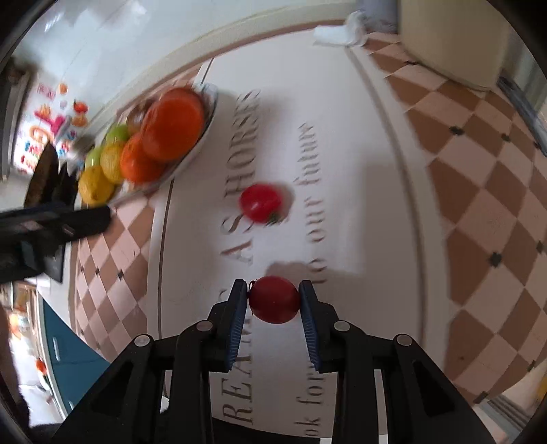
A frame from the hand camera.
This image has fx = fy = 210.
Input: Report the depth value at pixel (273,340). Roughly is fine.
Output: ~14cm
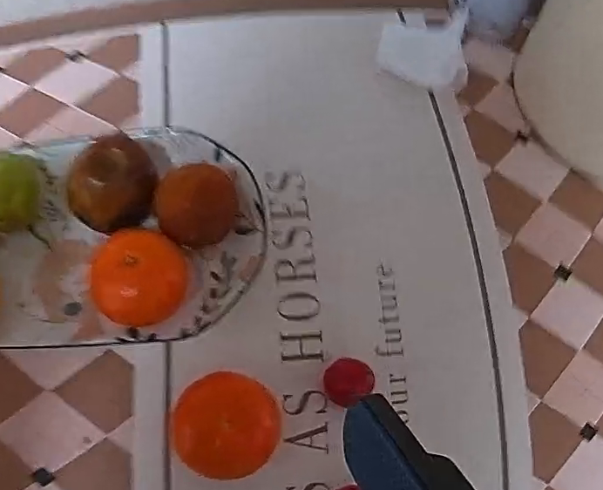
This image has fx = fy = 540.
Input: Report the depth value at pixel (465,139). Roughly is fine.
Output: ~43cm
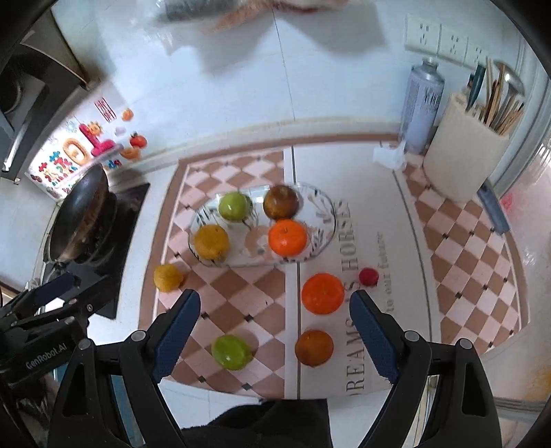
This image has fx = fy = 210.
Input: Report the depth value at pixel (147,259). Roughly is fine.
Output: ~43cm
